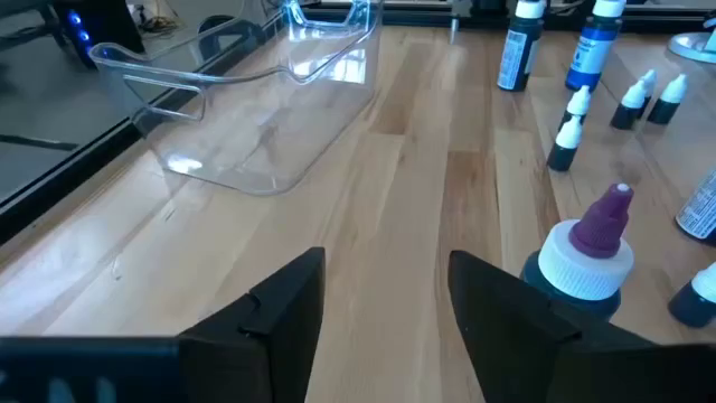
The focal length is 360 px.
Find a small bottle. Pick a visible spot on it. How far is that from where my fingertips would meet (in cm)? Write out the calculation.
Where the fingertips would meet: at (394, 268), depth ≈ 11.0 cm
Small bottle: at (526, 24), depth ≈ 39.2 cm
Forward = object depth - fingertip depth = 39.2 - 11.0 = 28.2 cm
Right of the fingertips ≈ 17.1 cm
Down from the fingertips ≈ -21.6 cm
Distance = √(forward² + right² + down²) = √(28.2² + 17.1² + (-21.6)²) = 39.4 cm
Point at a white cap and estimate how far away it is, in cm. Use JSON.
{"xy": [587, 278], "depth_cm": 12.1}
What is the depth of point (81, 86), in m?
2.714
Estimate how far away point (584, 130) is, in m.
0.367
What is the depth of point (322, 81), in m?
0.321
